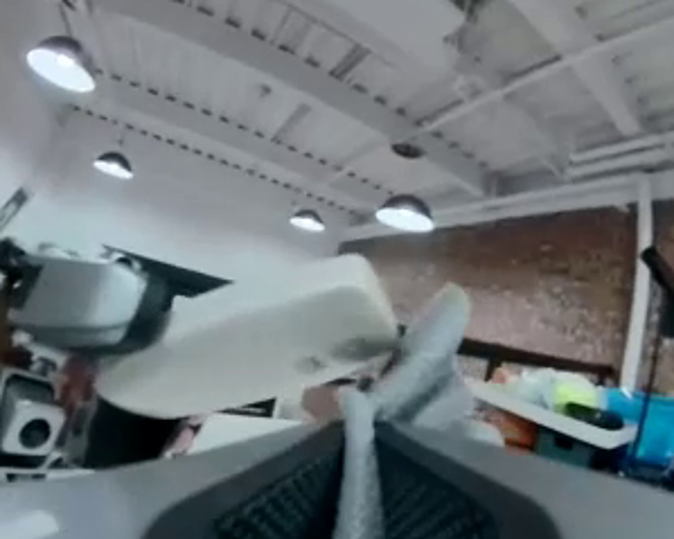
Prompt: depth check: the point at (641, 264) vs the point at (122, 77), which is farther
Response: The point at (122, 77).

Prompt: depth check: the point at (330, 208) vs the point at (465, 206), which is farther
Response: The point at (330, 208).

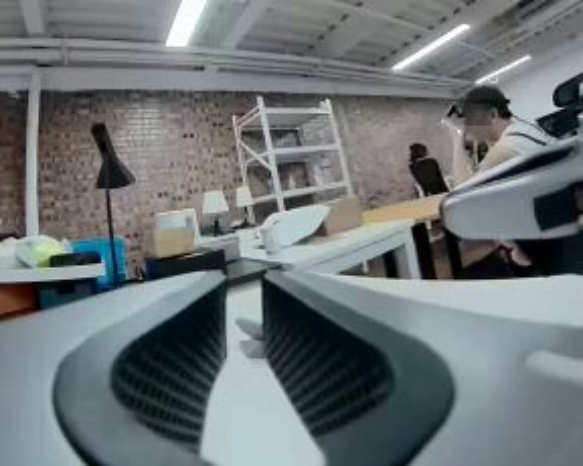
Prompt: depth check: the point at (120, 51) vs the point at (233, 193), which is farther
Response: The point at (233, 193).

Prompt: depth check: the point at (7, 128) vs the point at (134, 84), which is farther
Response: The point at (134, 84).

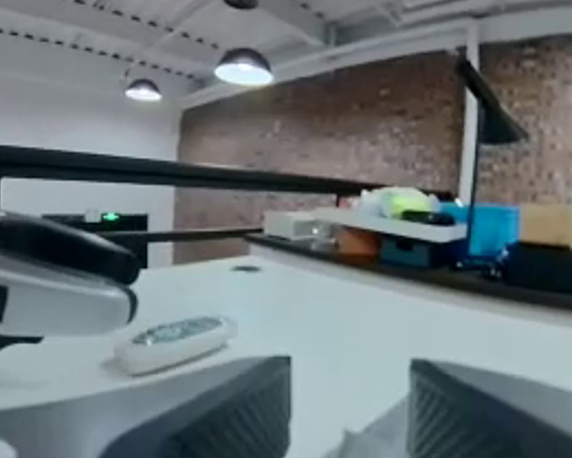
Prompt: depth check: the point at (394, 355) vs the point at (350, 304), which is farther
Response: The point at (350, 304).

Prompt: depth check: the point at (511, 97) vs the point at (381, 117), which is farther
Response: The point at (381, 117).

